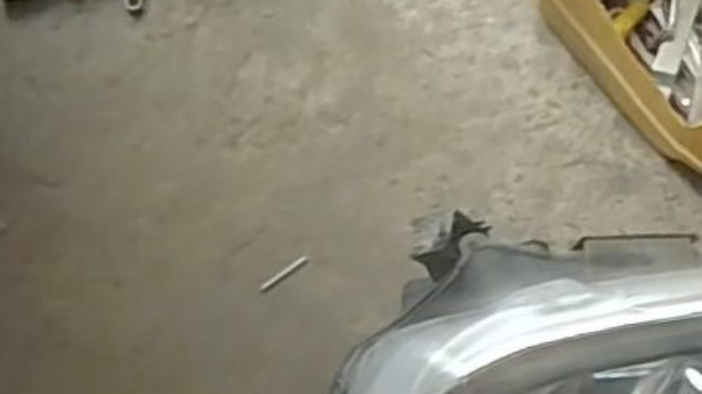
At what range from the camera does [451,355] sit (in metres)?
0.591

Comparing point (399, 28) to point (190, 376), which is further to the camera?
point (399, 28)

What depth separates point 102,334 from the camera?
80.0 cm

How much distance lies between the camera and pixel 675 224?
2.671 ft

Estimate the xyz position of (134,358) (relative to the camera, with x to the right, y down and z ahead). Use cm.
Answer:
(-18.4, 13.8, 79.1)

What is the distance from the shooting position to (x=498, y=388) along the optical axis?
578 millimetres

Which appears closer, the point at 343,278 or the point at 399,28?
the point at 343,278

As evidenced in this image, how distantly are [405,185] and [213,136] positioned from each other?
7.13 inches

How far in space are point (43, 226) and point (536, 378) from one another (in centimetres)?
47.6

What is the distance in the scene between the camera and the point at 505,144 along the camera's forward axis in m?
0.846

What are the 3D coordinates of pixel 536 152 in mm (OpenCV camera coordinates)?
(167, -39, 842)

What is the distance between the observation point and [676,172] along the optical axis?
833 millimetres

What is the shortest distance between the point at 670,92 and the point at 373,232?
29.5 cm

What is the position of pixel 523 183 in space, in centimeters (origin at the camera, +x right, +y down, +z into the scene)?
(15.4, -1.1, 83.2)

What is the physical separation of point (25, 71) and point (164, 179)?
0.601 ft

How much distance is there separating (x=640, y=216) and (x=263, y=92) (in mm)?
359

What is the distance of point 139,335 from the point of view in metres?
0.800

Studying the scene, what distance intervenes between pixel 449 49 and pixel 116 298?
38.0cm

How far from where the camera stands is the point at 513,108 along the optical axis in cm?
86.0

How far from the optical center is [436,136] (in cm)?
85.2
